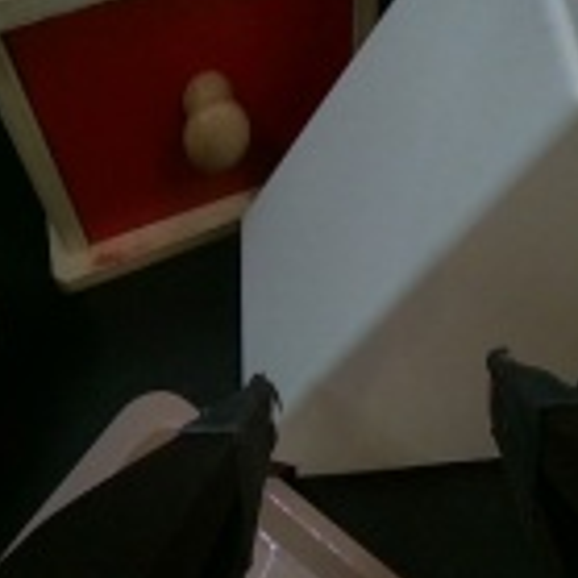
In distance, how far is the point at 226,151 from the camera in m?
0.235

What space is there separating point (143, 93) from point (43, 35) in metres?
0.035

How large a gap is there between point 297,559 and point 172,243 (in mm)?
110

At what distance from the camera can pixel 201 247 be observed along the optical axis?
0.925ft

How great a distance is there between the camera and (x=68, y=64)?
21.8cm

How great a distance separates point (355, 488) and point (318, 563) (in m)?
0.027

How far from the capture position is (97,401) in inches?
10.07

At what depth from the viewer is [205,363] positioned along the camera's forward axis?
0.259m

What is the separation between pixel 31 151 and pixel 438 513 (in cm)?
17.2

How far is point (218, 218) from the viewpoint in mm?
276

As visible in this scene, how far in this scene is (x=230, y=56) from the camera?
0.232 meters

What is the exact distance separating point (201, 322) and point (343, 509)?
8.1 centimetres

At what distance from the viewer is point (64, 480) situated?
0.801ft

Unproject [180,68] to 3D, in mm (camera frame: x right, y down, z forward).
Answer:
(-37, -57, 230)

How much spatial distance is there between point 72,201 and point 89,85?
4.3 centimetres

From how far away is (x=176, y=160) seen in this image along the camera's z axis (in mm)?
256

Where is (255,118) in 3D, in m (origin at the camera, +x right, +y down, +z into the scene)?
(-0.012, -0.049, 0.253)

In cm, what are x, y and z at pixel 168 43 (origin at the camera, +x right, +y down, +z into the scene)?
(-4.0, -6.1, 22.2)
